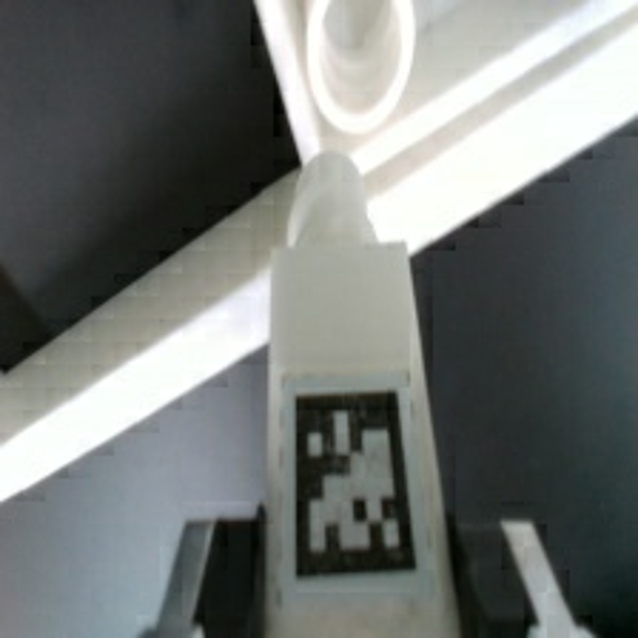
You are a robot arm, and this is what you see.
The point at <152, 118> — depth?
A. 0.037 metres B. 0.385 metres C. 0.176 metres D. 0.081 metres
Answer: C.
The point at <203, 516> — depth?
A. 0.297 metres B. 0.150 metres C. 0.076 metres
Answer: A.
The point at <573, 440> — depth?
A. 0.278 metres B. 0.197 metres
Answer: A.
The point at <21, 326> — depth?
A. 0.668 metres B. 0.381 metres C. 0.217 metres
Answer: C.
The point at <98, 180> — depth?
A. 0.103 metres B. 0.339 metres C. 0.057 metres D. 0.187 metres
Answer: D.
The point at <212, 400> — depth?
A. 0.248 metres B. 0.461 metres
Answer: A.
